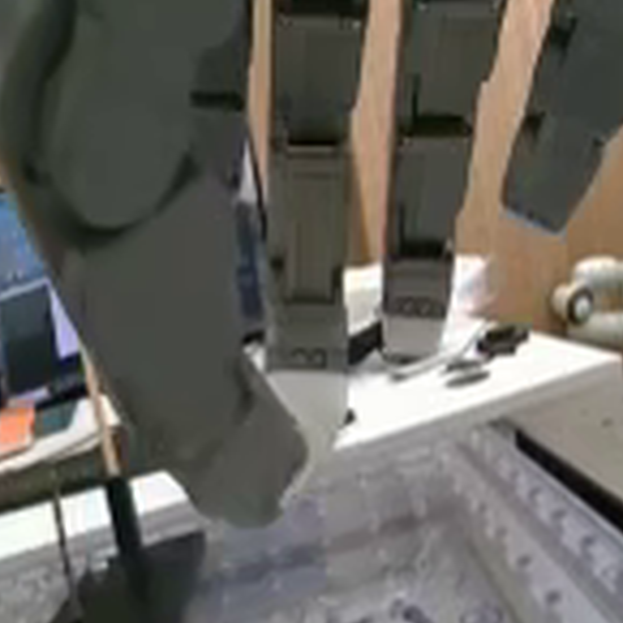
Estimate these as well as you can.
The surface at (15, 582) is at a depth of 353 millimeters.
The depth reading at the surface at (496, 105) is 2561 millimeters.
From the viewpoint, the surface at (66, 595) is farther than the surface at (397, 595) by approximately 88 millimeters.
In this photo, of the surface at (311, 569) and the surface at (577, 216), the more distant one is the surface at (577, 216).
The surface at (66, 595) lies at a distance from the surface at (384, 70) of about 2423 millimeters.
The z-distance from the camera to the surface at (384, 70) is 2528 millimeters.
